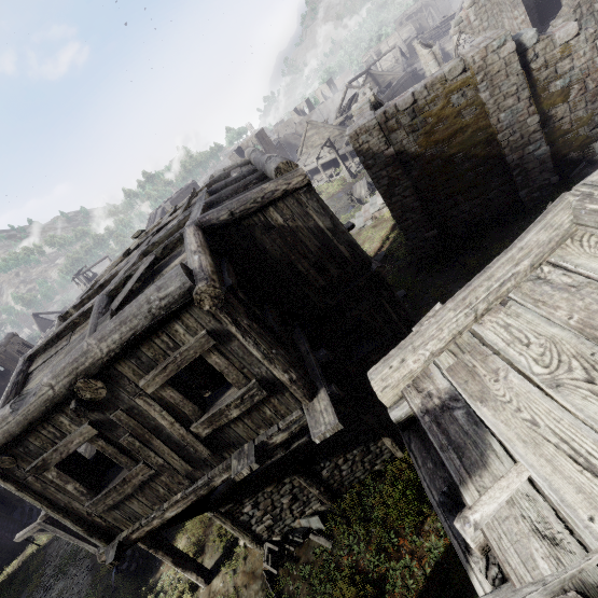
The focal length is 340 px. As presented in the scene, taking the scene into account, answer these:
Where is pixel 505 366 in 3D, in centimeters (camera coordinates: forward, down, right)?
(264, 49, 151)

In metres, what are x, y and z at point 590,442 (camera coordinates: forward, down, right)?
(1.98, 0.77, 1.57)

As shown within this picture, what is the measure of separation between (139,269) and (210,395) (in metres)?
2.68

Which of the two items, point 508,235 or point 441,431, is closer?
point 441,431

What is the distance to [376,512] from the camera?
9008mm

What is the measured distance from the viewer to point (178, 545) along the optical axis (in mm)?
12942

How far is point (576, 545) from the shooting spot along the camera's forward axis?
6.02 ft

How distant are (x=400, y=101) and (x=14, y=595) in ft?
96.2

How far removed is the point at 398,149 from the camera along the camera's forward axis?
1418 cm

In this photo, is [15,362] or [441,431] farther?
[15,362]

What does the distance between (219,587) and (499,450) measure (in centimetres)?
1165

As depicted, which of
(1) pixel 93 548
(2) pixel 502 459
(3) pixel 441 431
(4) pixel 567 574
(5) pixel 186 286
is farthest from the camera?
(1) pixel 93 548

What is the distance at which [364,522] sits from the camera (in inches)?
361

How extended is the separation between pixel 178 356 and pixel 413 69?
50459mm

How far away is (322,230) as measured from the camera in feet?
23.5

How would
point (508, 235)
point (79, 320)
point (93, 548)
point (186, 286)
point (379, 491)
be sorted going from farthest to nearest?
point (508, 235), point (93, 548), point (379, 491), point (79, 320), point (186, 286)

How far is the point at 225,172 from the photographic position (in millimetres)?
12464

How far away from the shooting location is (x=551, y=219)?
3021 millimetres

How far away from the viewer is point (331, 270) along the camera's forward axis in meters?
7.44

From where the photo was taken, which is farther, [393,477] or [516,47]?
[516,47]

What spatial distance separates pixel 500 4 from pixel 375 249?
20.0m

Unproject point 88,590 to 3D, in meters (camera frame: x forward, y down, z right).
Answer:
(14.25, 11.91, -8.65)

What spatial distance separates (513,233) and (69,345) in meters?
15.8
